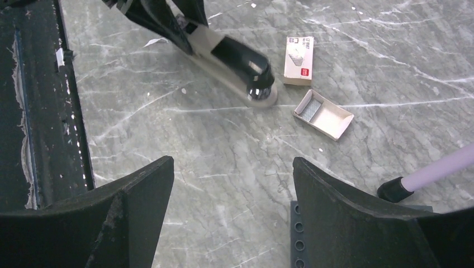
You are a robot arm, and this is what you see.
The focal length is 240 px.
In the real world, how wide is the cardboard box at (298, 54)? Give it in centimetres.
2.9

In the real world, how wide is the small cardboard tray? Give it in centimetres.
3.2

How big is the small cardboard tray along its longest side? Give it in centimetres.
5.3

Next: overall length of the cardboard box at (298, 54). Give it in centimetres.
5.5

